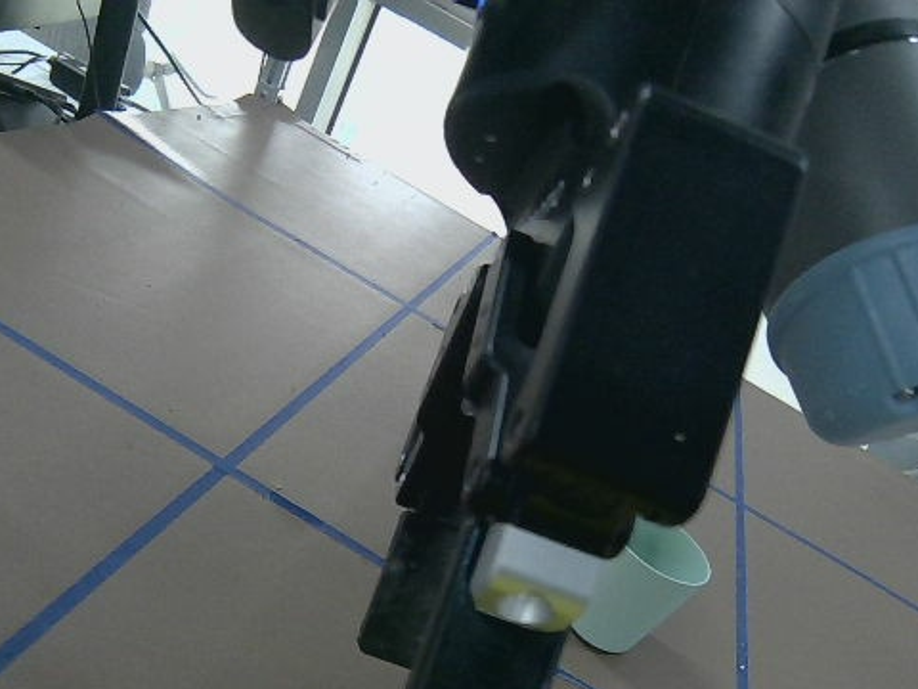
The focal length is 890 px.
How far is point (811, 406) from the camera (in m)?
0.294
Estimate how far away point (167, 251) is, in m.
0.803
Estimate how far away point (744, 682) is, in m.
0.676
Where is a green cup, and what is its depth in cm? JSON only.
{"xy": [655, 575], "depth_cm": 57.4}
